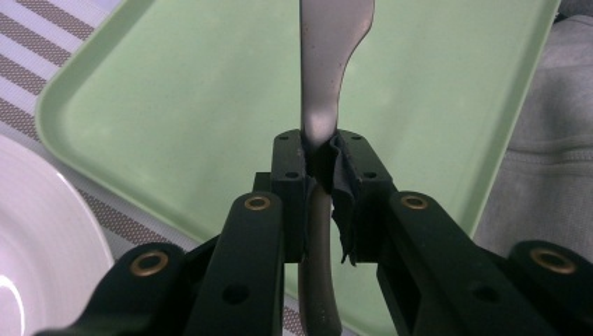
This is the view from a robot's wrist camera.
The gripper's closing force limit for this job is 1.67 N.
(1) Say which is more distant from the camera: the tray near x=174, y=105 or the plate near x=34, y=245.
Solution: Of the tray near x=174, y=105 and the plate near x=34, y=245, the one sitting further away is the tray.
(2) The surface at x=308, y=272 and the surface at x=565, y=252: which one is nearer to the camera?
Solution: Between the surface at x=308, y=272 and the surface at x=565, y=252, the one more in the foreground is the surface at x=565, y=252.
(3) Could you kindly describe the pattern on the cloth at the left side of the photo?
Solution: Brownish-grey and pale stripes.
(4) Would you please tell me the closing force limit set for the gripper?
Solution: The closing force limit is 1.67 N.
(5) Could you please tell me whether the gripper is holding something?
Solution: Yes, it is.
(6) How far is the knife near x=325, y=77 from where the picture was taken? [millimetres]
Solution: The distance from the camera to the knife near x=325, y=77 is 98 mm.
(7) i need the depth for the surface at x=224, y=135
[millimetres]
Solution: The range from the camera to the surface at x=224, y=135 is 196 mm.
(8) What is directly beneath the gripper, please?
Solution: A light green tray.
